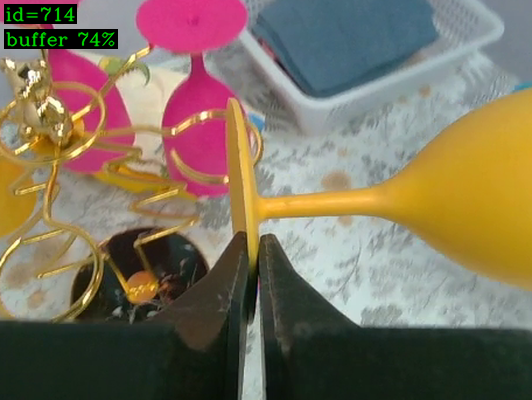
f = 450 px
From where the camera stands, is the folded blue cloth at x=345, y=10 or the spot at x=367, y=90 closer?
Checking the folded blue cloth at x=345, y=10 against the spot at x=367, y=90, the one with less depth is the spot at x=367, y=90.
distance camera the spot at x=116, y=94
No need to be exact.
The photo places the spot at x=116, y=94 at a depth of 407mm.
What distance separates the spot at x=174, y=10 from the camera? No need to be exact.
From the lens, the spot at x=174, y=10 is about 305mm away.
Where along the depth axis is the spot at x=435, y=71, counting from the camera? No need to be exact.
Along the camera's viewing axis, the spot at x=435, y=71 is 648mm out.
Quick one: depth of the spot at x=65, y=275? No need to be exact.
The distance from the camera to the spot at x=65, y=275 is 522mm.
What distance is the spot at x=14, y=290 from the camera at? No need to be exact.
The photo places the spot at x=14, y=290 at a depth of 510mm.
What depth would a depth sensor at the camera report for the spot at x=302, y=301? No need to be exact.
The photo places the spot at x=302, y=301 at a depth of 90mm.
